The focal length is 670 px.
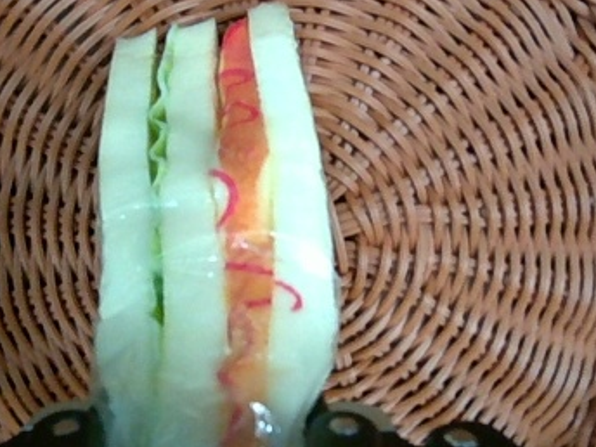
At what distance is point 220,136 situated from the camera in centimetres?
15.3

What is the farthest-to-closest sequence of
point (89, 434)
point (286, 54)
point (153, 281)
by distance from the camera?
point (286, 54) → point (153, 281) → point (89, 434)

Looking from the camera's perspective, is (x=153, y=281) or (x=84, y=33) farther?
(x=84, y=33)

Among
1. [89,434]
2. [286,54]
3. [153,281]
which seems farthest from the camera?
[286,54]

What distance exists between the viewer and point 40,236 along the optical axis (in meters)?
0.20

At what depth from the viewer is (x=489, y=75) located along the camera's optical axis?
0.644 feet

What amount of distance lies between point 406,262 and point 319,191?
65mm

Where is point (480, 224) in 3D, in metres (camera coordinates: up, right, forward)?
(0.000, 0.054, 0.201)

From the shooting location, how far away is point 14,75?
0.19 m

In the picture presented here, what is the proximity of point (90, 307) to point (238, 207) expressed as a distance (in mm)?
83

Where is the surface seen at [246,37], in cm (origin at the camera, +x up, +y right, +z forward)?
(4.9, -1.3, 17.2)

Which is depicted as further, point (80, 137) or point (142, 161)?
point (80, 137)

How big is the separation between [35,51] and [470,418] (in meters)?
0.17

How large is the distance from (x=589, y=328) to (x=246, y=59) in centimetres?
13.1

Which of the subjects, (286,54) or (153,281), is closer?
(153,281)

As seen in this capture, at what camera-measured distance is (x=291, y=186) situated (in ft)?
0.48

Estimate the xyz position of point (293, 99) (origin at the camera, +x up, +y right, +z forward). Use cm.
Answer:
(3.0, -0.1, 15.8)

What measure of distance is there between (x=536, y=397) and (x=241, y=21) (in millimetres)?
141

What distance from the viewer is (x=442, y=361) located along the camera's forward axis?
0.21 meters

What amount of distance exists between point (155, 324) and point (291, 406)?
3.1 cm

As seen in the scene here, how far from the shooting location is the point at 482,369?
0.681ft

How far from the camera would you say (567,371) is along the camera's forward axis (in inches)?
8.28

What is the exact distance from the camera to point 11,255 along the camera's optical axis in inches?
7.90
